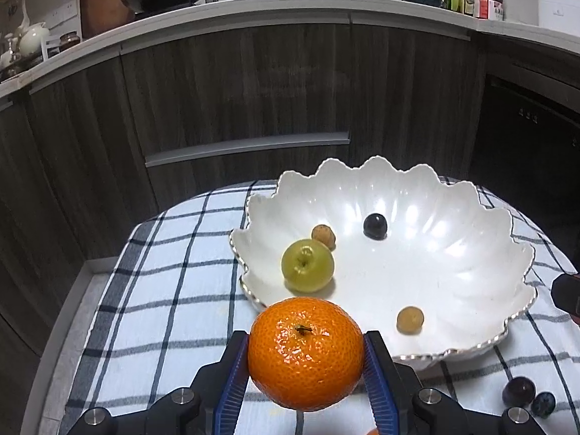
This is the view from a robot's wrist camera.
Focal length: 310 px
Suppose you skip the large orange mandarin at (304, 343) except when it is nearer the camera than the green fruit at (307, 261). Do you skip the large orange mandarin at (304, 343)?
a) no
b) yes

a

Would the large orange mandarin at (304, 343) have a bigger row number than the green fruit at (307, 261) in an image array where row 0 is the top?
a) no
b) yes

b

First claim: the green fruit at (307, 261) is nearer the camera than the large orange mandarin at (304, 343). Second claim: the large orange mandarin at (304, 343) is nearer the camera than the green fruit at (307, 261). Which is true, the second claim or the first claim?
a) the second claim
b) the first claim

a

